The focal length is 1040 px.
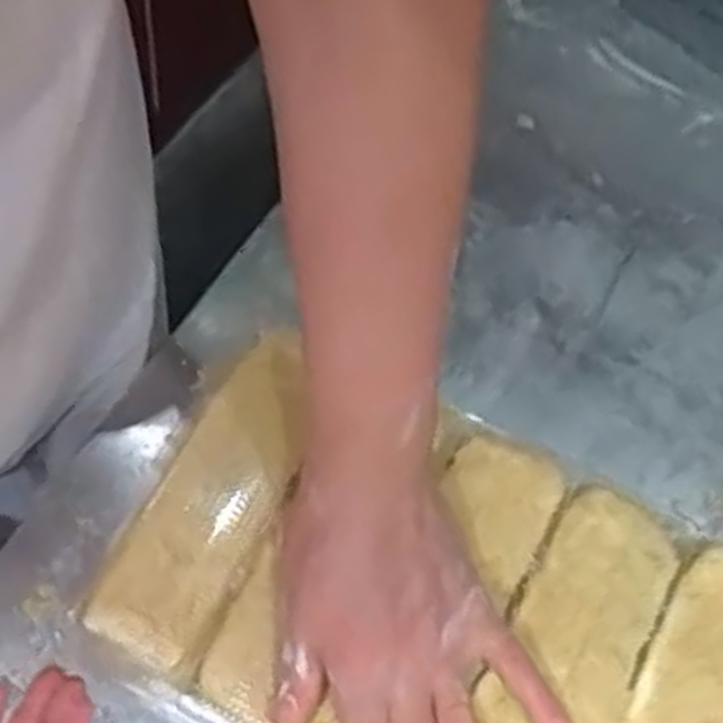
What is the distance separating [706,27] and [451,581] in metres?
0.452

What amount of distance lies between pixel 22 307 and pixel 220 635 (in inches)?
7.43

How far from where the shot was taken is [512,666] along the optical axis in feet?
1.524

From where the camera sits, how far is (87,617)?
0.474 m

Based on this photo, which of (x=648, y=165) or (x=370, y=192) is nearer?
(x=370, y=192)

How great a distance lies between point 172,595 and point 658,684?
0.761ft

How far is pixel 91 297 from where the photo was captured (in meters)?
0.474

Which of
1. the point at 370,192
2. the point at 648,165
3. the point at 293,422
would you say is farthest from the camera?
the point at 648,165

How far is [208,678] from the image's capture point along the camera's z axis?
477 millimetres

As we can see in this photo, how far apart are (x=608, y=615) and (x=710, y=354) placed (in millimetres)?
212

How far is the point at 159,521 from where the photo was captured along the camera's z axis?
1.633 feet

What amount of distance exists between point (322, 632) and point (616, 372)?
0.895 feet

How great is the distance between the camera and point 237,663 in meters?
0.481

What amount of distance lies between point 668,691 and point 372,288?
0.236 metres

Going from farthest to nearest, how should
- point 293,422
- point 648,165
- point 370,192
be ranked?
point 648,165 > point 293,422 > point 370,192

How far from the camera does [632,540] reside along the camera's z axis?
515 millimetres

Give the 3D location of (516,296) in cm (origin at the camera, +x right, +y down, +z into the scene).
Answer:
(8.9, -3.6, 65.1)

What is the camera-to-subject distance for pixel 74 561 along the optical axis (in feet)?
1.817

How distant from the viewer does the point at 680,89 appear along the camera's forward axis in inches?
28.89

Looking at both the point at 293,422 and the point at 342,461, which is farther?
the point at 293,422

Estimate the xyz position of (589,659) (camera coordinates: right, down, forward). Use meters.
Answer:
(0.104, 0.139, 0.485)

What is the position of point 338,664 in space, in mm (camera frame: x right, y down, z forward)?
(-10, 135, 450)
